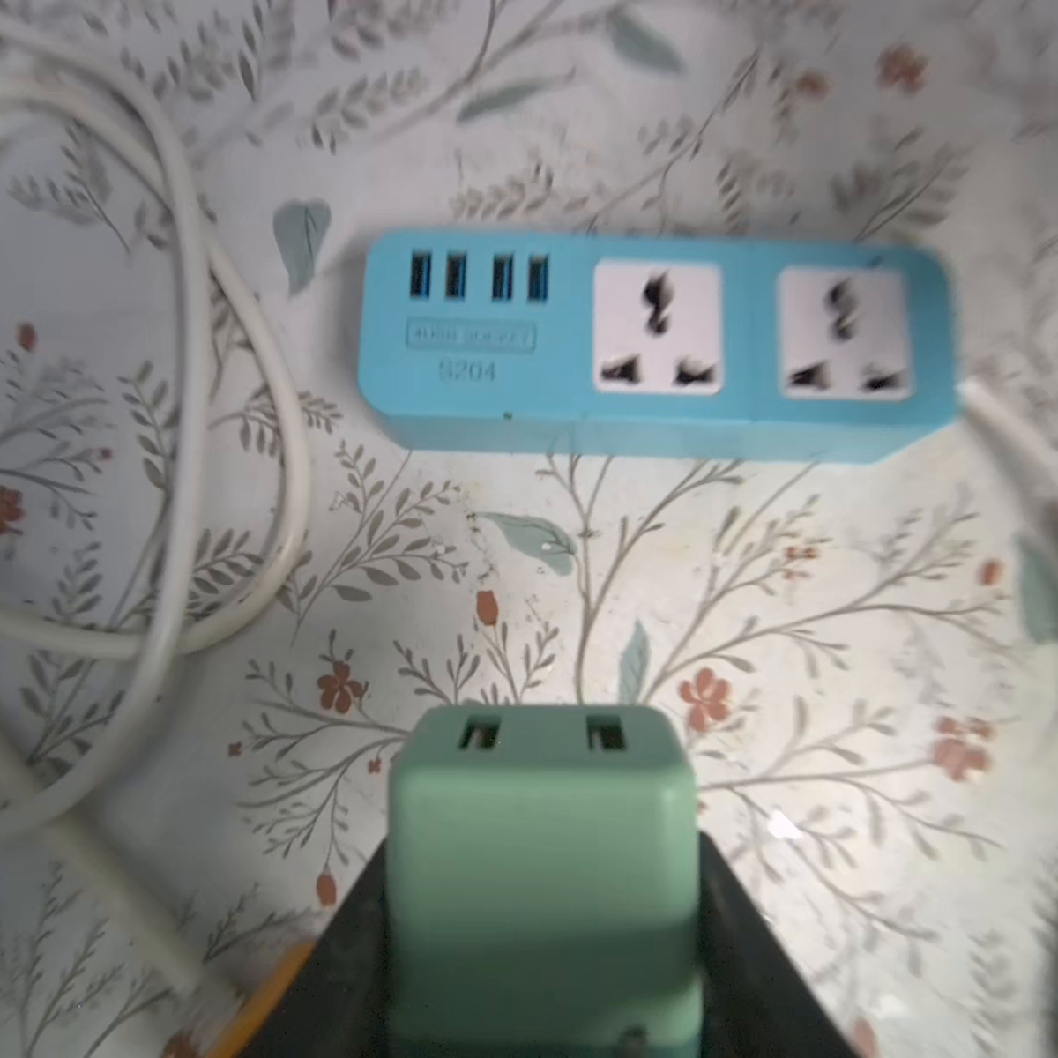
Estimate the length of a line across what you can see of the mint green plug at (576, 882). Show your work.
Physical size ~ 3.7 cm
Edges: (386, 882), (698, 882)
Apparent size = 698 - 386 = 312 px
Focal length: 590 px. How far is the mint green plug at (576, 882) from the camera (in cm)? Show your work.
Depth = focal length * physical size / apparent size = 590 * 3.7 / 312 = 7.0 cm
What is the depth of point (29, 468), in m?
0.179
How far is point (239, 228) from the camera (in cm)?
19.0
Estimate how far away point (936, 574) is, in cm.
17.9
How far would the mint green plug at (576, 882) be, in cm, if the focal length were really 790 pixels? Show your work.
Depth = focal length * physical size / apparent size = 790 * 3.7 / 312 = 9.4 cm
